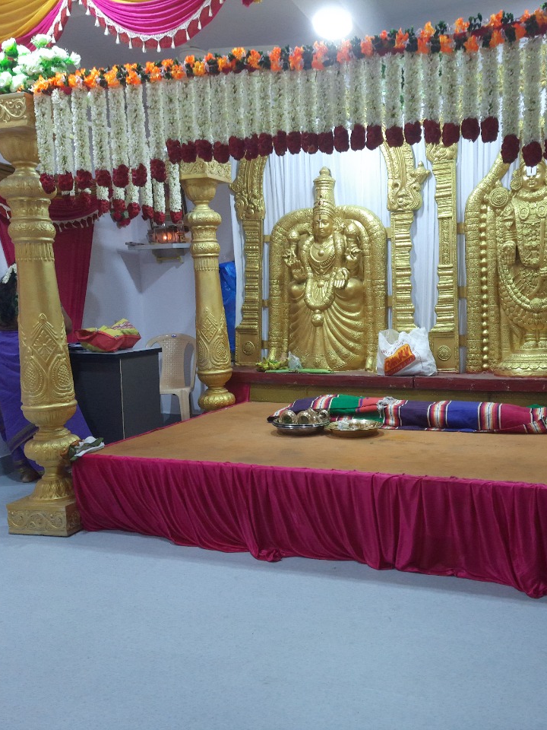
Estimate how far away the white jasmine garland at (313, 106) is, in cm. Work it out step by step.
Edges: (313, 69), (315, 133)
True size ~ 31.4 cm
Size in pixels = sqrt((315 - 313)**2 + (133 - 69)**2) = 64 px
Focal length ~ 690 px
Distance = focal length * true size / size in pixels = 690 * 31.4 / 64 = 338.5 cm
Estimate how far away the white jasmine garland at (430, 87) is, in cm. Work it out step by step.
Edges: (430, 53), (430, 120)
True size ~ 30.4 cm
Size in pixels = 120 - 53 = 67 px
Distance = focal length * true size / size in pixels = 690 * 30.4 / 67 = 313.1 cm
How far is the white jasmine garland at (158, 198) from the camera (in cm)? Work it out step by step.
Edges: (156, 180), (159, 223)
True size ~ 31.8 cm
Size in pixels = sqrt((159 - 156)**2 + (223 - 180)**2) = 43 px
Distance = focal length * true size / size in pixels = 690 * 31.8 / 43 = 510.3 cm
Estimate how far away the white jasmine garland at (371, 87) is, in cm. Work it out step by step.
Edges: (371, 57), (373, 125)
True size ~ 32.4 cm
Size in pixels = sqrt((373 - 371)**2 + (125 - 57)**2) = 68 px
Distance = focal length * true size / size in pixels = 690 * 32.4 / 68 = 328.8 cm
